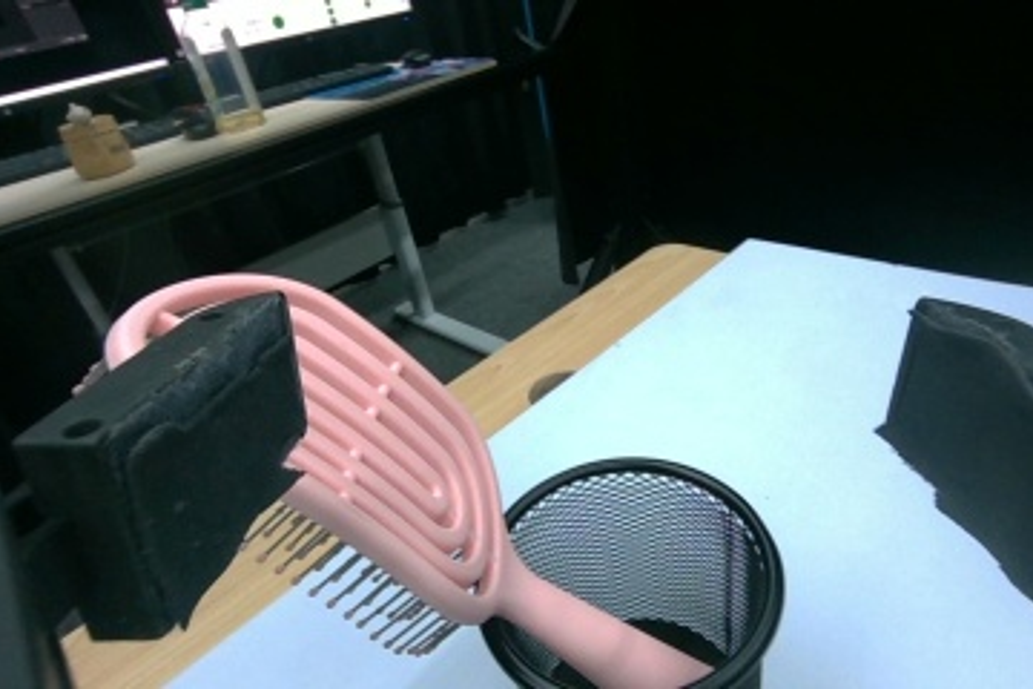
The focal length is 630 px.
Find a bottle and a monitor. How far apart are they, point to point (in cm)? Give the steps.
Bottle: pixel (219, 93), depth ≈ 106.9 cm
Monitor: pixel (32, 50), depth ≈ 111.8 cm
Difference in the image plane ≈ 37.6 cm
Depth difference = 111.8 - 106.9 = 4.9 cm
Distance = √(difference in the image plane² + depth difference²) = √(37.6² + 4.9²) = 37.9 cm
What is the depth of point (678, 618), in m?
0.258
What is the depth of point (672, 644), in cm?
25.5
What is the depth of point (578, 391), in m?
0.425
